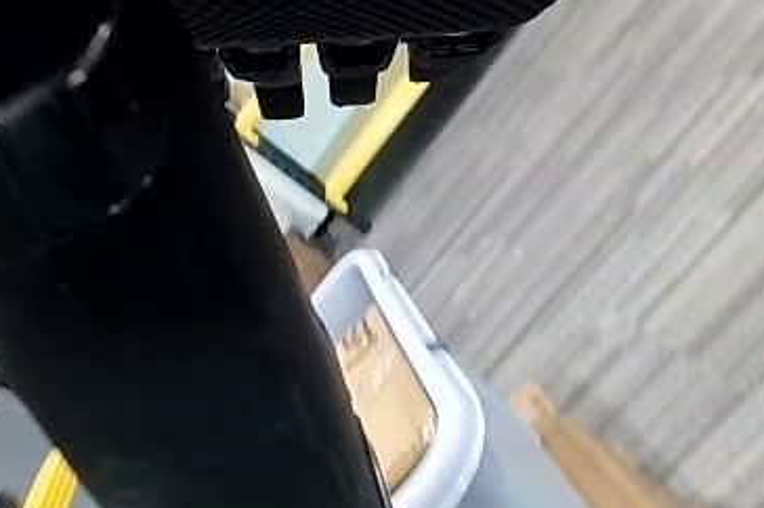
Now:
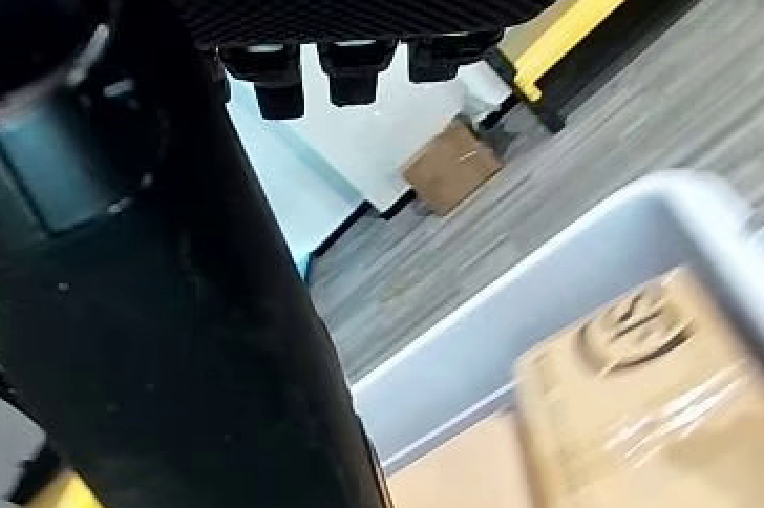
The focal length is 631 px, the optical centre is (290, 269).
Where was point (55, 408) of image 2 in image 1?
on the gripper
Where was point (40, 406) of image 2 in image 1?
on the gripper
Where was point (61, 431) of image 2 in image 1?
on the gripper
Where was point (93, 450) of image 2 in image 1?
on the gripper
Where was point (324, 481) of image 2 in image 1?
on the gripper
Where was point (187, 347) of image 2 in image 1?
on the gripper
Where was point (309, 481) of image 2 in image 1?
on the gripper
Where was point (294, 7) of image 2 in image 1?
on the gripper
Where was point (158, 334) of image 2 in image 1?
on the gripper
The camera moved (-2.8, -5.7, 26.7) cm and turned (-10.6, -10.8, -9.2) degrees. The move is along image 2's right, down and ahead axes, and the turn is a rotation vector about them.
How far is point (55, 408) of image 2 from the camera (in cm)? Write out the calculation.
Match in image 1: it moves with the camera, so can't triangulate
Depth by eye ≈ 6.5 cm
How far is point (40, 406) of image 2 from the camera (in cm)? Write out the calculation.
Match in image 1: it moves with the camera, so can't triangulate
Depth by eye ≈ 6.6 cm
